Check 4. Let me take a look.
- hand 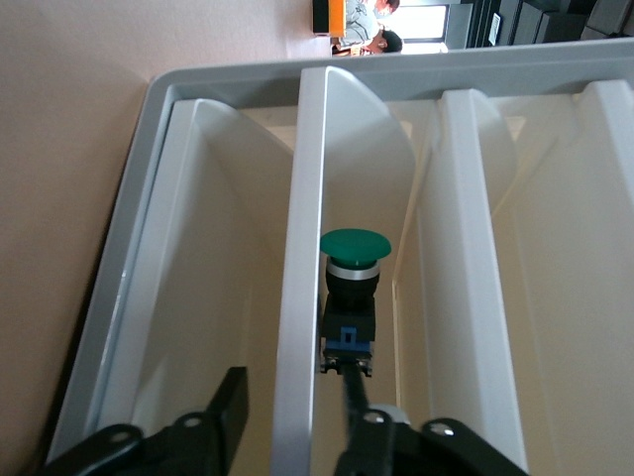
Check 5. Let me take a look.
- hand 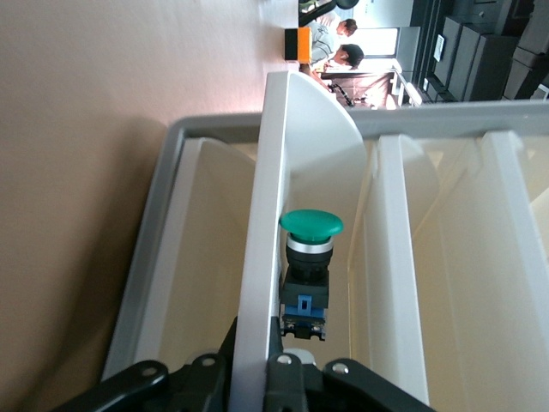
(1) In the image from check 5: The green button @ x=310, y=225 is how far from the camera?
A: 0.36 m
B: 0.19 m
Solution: B: 0.19 m
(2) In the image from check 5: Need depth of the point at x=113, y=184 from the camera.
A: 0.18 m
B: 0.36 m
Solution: A: 0.18 m
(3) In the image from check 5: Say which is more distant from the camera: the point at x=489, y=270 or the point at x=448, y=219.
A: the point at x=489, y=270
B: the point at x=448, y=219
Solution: B: the point at x=448, y=219
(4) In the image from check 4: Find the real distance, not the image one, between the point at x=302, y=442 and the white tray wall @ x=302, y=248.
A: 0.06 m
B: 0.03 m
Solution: A: 0.06 m
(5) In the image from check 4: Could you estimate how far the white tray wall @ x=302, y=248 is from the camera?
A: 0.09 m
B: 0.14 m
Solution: B: 0.14 m
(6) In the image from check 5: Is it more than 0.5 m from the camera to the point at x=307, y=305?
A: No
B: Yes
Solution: A: No
